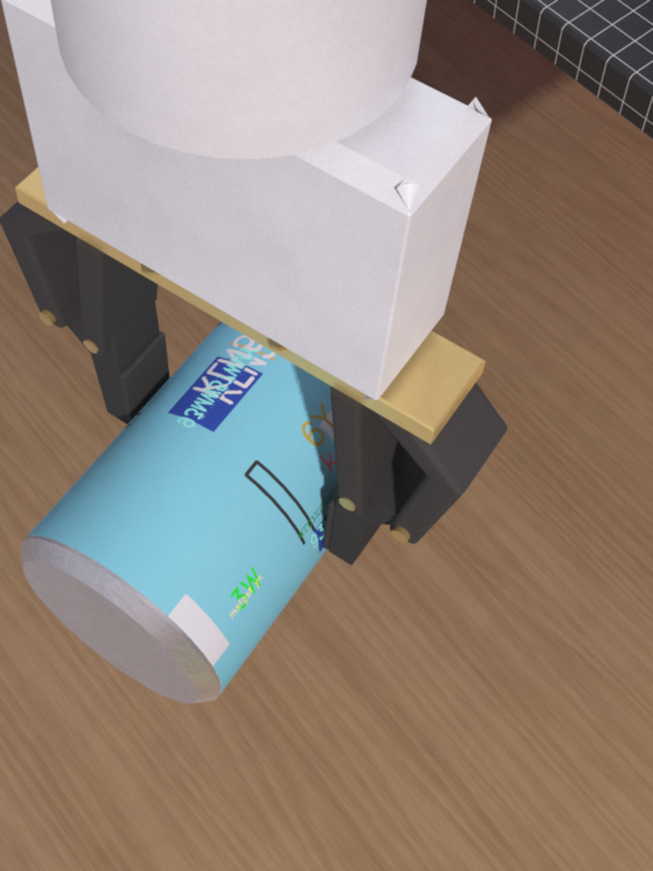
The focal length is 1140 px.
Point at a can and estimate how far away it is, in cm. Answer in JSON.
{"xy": [194, 520], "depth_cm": 28.3}
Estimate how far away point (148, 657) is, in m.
0.294
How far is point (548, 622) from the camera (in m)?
1.423
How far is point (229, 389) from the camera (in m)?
0.302
